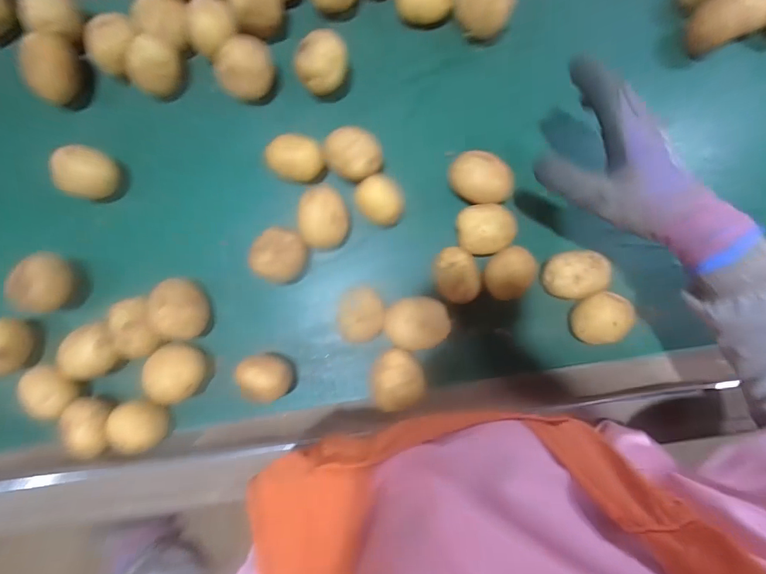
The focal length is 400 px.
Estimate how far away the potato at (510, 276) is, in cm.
39.5
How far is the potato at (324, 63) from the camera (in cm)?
41.0
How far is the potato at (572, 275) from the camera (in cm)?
39.9
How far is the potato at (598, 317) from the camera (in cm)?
38.9
